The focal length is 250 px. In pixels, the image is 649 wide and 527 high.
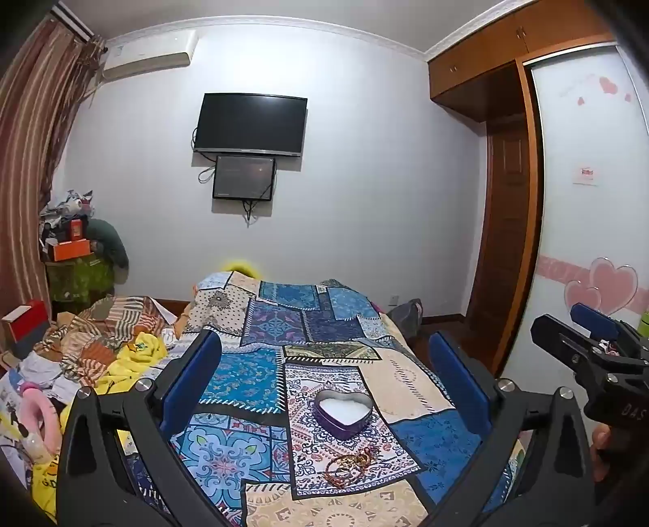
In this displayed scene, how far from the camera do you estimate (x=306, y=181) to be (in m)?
1.62

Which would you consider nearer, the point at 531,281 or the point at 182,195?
the point at 531,281

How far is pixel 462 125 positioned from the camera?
5.941 ft

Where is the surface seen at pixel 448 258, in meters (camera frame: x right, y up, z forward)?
(1.101, 0.020, 2.035)

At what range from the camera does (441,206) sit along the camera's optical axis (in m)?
1.91

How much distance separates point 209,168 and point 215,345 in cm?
166.5

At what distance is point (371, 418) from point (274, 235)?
142.4 centimetres

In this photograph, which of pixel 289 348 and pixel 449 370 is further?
pixel 289 348

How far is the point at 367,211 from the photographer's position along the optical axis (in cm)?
176.9

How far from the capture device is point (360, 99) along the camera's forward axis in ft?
5.18

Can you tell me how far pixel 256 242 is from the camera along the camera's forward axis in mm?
1634

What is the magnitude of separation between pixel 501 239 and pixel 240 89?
2.35 metres

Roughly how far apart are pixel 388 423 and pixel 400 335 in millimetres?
581

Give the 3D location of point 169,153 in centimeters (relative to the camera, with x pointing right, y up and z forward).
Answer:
(-107.0, 73.9, 135.1)

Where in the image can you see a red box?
[24,324]

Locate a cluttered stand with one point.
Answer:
(77, 260)

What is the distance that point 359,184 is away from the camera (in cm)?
171.3

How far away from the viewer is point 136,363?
1.589 ft

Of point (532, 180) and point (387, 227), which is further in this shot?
point (387, 227)

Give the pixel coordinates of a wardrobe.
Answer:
(588, 203)

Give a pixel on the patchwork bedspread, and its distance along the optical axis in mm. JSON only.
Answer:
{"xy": [252, 373], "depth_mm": 471}

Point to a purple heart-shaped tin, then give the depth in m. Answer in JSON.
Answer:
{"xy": [343, 412], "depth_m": 0.352}
